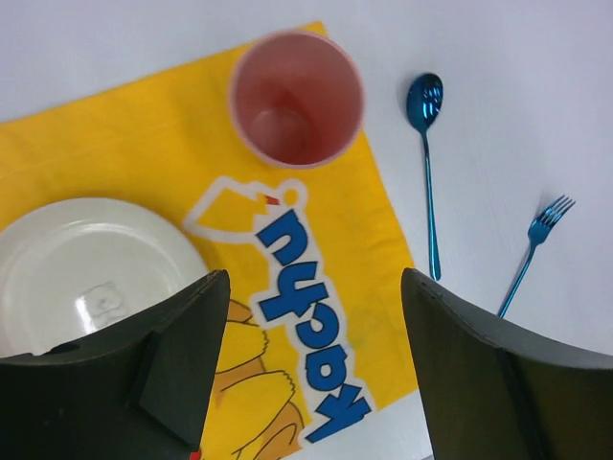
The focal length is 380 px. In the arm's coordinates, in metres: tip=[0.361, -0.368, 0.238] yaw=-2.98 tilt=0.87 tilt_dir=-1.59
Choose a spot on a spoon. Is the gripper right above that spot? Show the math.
Spoon: at (424, 98)
Spot straight below the gripper: (271, 246)
Offset right in the picture ≈ 0.147 m
Offset up in the picture ≈ 0.142 m
Picture right, in the arm's axes = (cos(yaw), sin(yaw)) = (cos(-2.98), sin(-2.98)) = (-0.987, -0.161)
Picture up, in the arm's axes = (-sin(yaw), cos(yaw)) = (0.161, -0.987)
Move = offset right × picture right + offset up × picture up = 0.147 × (-0.987, -0.161) + 0.142 × (0.161, -0.987) = (-0.122, -0.164) m
Goal = tip + move = (0.361, -0.368) + (-0.122, -0.164) = (0.239, -0.532) m
Distance to move = √((-0.122)² + (-0.164)²) = 0.204 m
Lined up (within 0.02 m)? 0.204 ≥ 0.02, so no
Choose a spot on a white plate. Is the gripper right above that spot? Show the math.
White plate: at (86, 263)
Spot straight below the gripper: (271, 246)
Offset right in the picture ≈ -0.165 m
Offset up in the picture ≈ -0.011 m
Picture right, in the arm's axes = (cos(yaw), sin(yaw)) = (cos(-2.98), sin(-2.98)) = (-0.987, -0.161)
Picture up, in the arm's axes = (-sin(yaw), cos(yaw)) = (0.161, -0.987)
Move = offset right × picture right + offset up × picture up = -0.165 × (-0.987, -0.161) + (-0.011) × (0.161, -0.987) = (0.161, 0.037) m
Goal = tip + move = (0.361, -0.368) + (0.161, 0.037) = (0.522, -0.331) m
Distance to move = √(0.161² + 0.037²) = 0.165 m
Lined up (within 0.02 m)? 0.165 ≥ 0.02, so no
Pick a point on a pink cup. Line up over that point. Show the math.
Pink cup: at (297, 93)
Spot straight below the gripper: (271, 246)
Offset right in the picture ≈ 0.018 m
Offset up in the picture ≈ 0.132 m
Picture right, in the arm's axes = (cos(yaw), sin(yaw)) = (cos(-2.98), sin(-2.98)) = (-0.987, -0.161)
Picture up, in the arm's axes = (-sin(yaw), cos(yaw)) = (0.161, -0.987)
Move = offset right × picture right + offset up × picture up = 0.018 × (-0.987, -0.161) + 0.132 × (0.161, -0.987) = (0.003, -0.133) m
Goal = tip + move = (0.361, -0.368) + (0.003, -0.133) = (0.364, -0.501) m
Distance to move = √(0.003² + (-0.133)²) = 0.133 m
Lined up before the move (within 0.02 m)? 0.133 ≥ 0.02, so no
